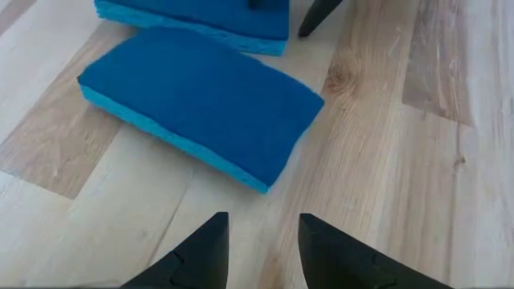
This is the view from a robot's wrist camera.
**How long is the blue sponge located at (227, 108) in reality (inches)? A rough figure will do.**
around 4 inches

